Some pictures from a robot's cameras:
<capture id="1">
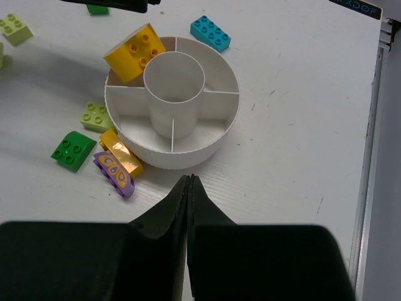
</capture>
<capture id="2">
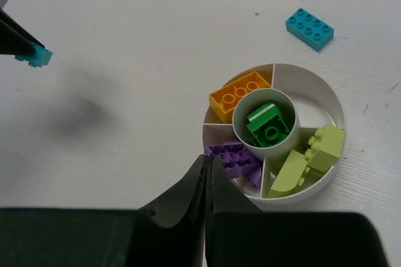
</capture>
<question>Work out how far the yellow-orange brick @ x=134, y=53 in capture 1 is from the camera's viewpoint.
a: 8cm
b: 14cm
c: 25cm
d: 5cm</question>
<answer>c</answer>
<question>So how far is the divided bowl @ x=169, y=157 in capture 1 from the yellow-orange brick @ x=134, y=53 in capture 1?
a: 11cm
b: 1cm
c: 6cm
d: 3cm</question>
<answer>a</answer>
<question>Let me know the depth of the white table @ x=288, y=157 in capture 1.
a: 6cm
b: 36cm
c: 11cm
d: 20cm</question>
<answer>b</answer>
